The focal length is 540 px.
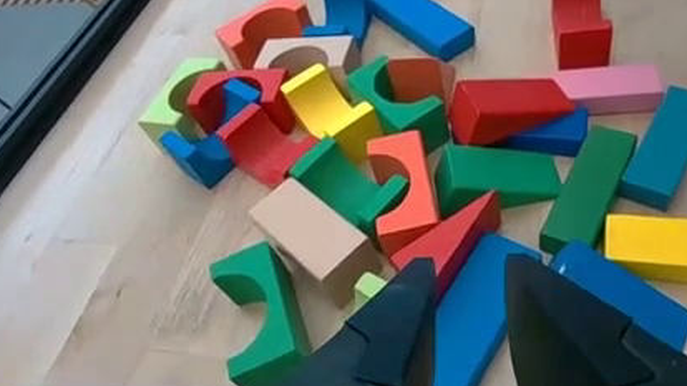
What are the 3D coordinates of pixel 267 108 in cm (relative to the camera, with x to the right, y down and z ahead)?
(-4.4, -5.1, 33.3)

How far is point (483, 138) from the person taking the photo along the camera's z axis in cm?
27.6

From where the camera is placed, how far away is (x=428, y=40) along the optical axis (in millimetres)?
350

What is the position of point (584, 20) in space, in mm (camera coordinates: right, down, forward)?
(149, -107, 315)

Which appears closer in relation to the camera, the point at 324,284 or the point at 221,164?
the point at 324,284

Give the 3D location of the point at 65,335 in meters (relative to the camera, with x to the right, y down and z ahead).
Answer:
(-0.143, 0.074, 0.300)

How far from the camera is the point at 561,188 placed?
0.264 metres

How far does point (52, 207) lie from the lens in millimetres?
366

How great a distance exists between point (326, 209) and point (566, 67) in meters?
0.173

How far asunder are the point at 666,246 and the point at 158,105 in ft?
0.976

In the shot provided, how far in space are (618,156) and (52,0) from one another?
2.904 m

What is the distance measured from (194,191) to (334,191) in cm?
9.7

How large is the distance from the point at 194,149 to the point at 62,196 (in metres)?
0.111

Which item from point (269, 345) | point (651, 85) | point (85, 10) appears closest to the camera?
point (269, 345)

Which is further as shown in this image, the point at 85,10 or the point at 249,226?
the point at 85,10

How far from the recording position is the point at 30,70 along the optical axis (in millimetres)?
2271

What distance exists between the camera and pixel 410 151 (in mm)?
271

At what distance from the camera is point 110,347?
0.943 feet

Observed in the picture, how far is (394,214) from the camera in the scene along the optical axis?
0.250m

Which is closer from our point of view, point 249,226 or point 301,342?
point 301,342

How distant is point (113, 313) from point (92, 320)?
0.012 m

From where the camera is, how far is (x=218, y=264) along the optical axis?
261 mm

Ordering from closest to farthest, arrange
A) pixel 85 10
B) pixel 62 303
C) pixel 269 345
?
pixel 269 345
pixel 62 303
pixel 85 10
